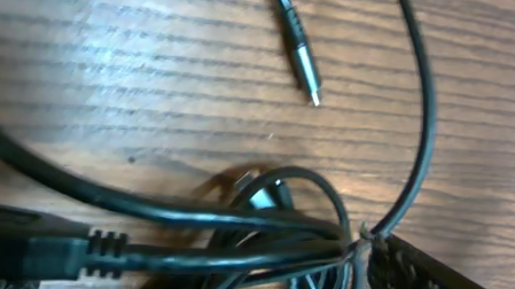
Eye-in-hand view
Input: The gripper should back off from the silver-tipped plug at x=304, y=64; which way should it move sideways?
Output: left
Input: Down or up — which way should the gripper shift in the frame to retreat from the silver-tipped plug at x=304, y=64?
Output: down
